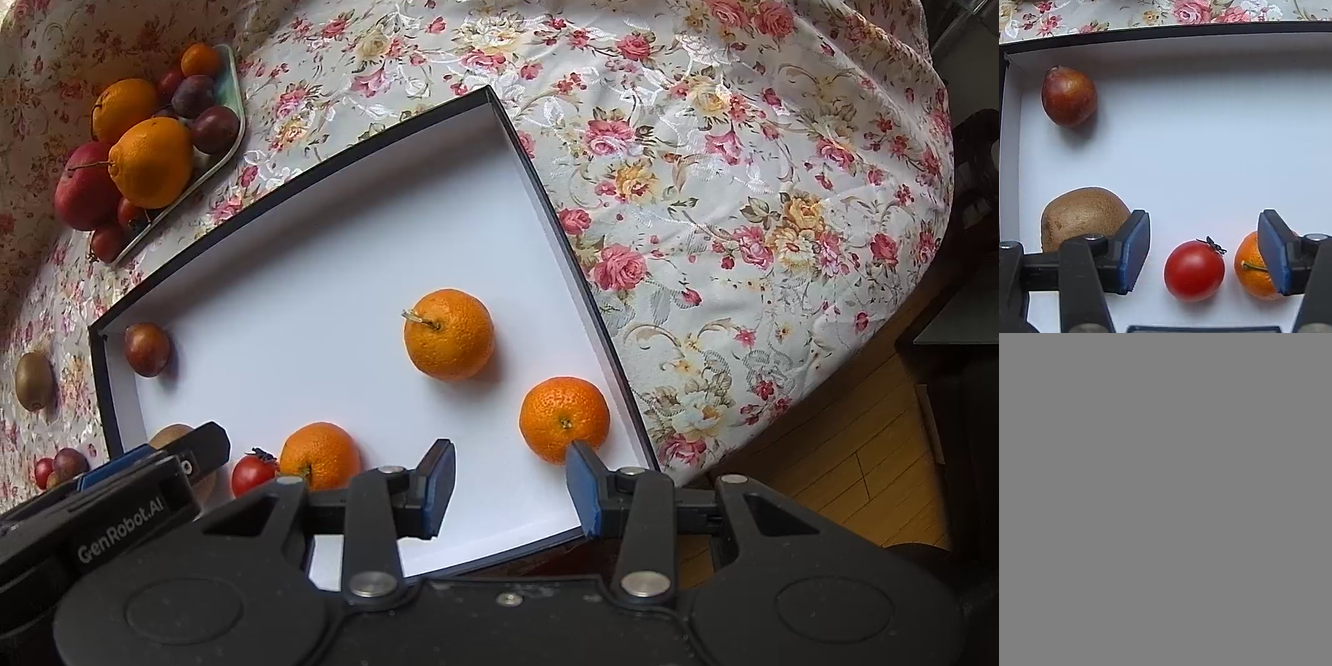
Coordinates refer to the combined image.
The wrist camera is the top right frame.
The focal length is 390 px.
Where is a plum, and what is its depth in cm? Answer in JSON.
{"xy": [1069, 96], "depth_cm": 23.3}
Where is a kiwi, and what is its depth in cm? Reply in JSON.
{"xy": [1082, 213], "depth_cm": 20.5}
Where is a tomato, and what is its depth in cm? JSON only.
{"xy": [1194, 270], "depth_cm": 21.2}
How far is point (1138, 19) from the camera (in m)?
0.286
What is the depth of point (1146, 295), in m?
0.233
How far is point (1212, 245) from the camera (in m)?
0.224
